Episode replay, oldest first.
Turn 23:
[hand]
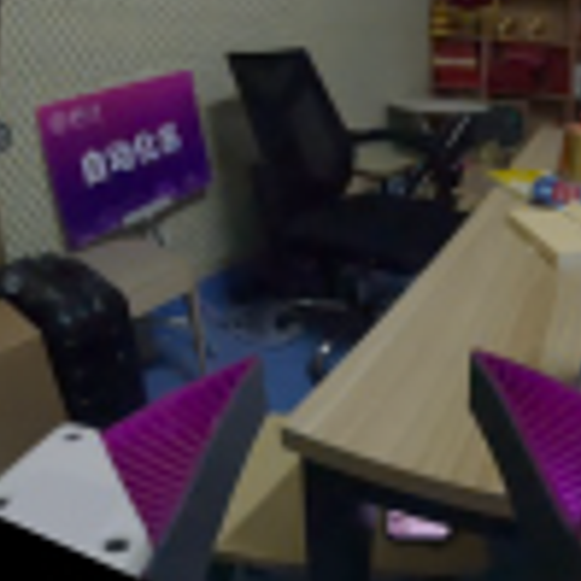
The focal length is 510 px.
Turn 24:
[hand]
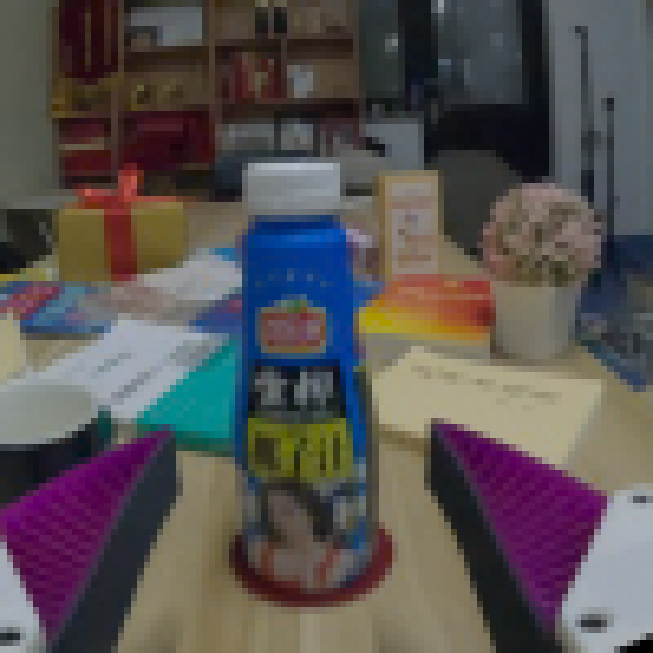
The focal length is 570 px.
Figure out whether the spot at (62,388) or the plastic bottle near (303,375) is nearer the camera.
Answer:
the plastic bottle near (303,375)
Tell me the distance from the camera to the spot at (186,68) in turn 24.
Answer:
310.3 cm
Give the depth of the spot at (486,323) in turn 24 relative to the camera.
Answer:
58.9 cm
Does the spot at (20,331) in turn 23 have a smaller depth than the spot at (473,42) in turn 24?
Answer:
yes
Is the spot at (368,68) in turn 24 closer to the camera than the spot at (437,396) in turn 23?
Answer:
no
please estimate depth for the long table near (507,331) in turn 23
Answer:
50.1 cm
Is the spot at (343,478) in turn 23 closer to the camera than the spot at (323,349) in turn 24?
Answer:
no
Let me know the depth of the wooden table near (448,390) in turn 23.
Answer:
42.3 cm
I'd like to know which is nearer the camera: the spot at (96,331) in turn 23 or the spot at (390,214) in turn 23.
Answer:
the spot at (96,331) in turn 23
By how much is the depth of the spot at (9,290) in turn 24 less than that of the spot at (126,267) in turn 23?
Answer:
62.4 cm
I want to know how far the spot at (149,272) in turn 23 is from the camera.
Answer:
132.7 cm
